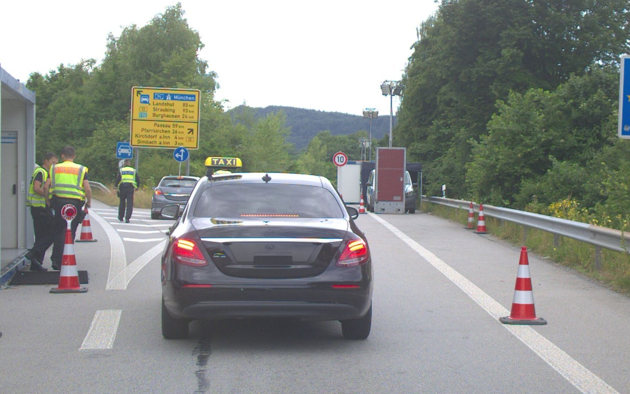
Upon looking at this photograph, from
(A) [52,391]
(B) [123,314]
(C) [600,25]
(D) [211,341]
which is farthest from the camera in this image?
(C) [600,25]

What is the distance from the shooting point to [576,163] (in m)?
29.6

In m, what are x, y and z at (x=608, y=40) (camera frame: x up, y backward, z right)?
(6.07, -49.27, 11.49)

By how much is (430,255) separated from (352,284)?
522 inches

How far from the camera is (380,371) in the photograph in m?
9.61

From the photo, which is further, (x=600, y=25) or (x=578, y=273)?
(x=600, y=25)

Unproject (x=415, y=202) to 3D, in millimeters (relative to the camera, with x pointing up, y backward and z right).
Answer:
(-233, -51150, 4058)

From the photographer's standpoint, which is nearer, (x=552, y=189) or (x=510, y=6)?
(x=552, y=189)

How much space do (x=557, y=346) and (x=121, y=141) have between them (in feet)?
211

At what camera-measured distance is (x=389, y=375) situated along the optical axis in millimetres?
9730

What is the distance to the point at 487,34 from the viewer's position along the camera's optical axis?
2027 inches

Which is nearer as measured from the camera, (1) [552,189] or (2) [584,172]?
(2) [584,172]

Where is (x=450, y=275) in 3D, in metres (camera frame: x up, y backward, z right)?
(-1.15, -18.62, 1.99)

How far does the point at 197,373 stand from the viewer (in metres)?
9.48

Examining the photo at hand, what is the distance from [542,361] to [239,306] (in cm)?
247

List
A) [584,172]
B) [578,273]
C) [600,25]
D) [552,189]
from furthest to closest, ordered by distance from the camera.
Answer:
1. [600,25]
2. [552,189]
3. [584,172]
4. [578,273]

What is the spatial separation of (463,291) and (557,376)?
6.61 metres

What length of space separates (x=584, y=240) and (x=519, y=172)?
43.2 feet

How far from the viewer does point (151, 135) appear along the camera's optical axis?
61.2m

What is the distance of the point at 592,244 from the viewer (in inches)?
838

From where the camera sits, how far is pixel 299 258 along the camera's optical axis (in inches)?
400

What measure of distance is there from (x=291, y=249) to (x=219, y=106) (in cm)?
6527

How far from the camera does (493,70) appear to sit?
166 feet
